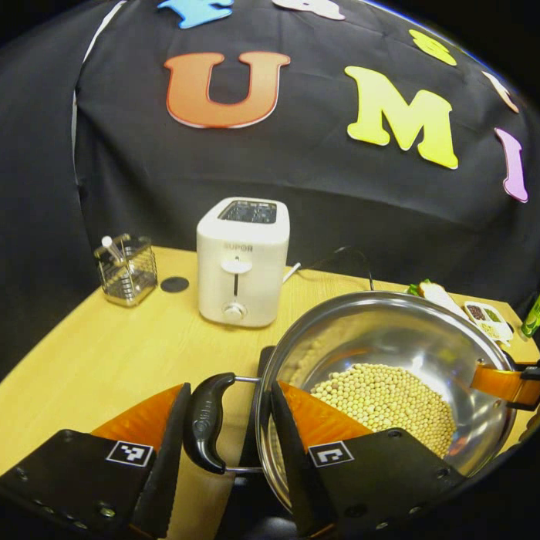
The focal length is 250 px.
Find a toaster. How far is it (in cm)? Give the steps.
Position in the image: (241, 230)
Opposite edges: (197, 257), (285, 265)
Size in the image = sqrt((285 - 197)^2 + (265 - 257)^2) = 88 px
Actual size: about 10.8 cm
Depth = focal length * actual size / size in the image = 250 * 10.8 / 88 = 30.7 cm
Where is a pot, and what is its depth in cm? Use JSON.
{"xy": [389, 329], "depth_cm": 21.8}
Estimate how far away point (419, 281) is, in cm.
57.6
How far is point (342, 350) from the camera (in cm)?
22.0
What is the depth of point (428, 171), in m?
0.43
